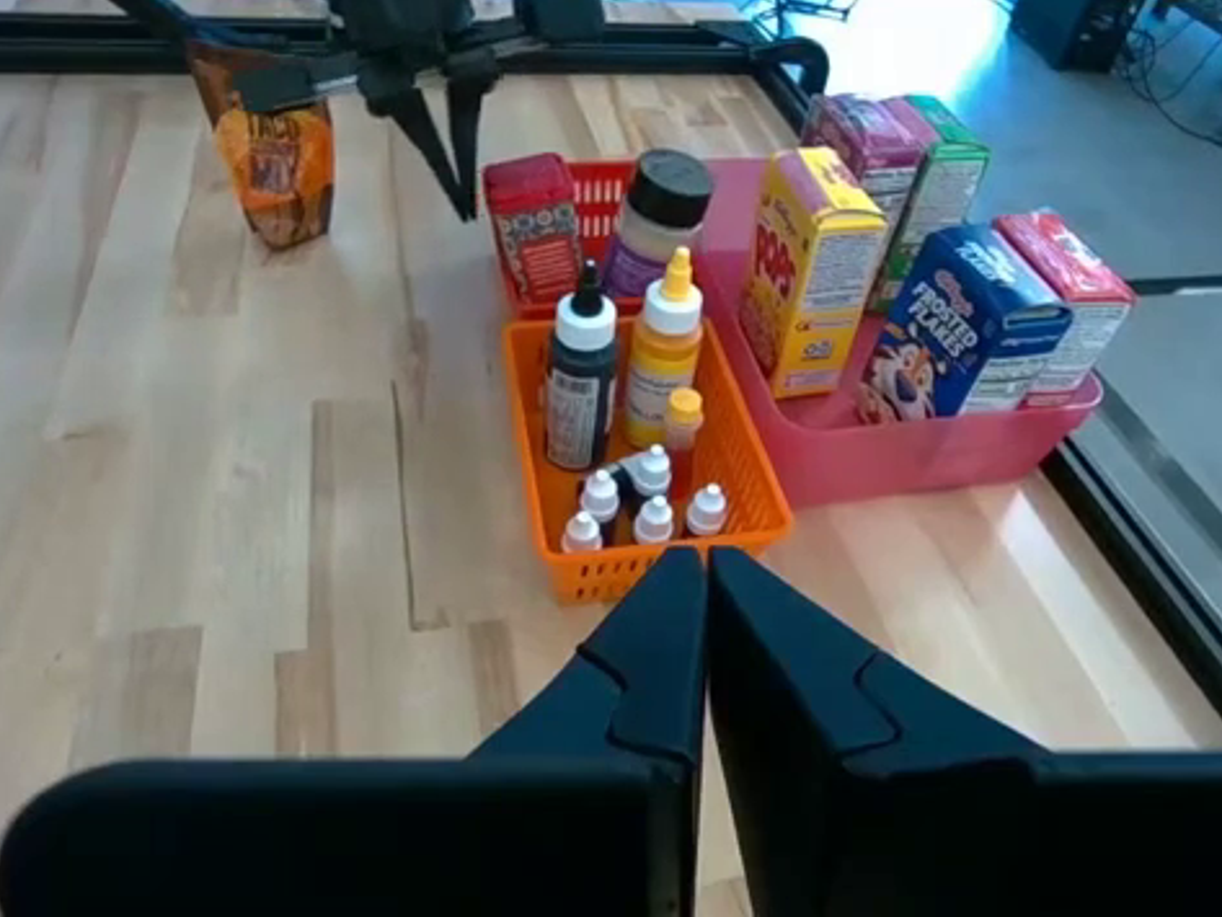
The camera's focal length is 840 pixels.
Width-wise, the jar located at (660, 218) comes in at four centimetres.
Measured along its longest side, the jar located at (660, 218) is about eight centimetres.
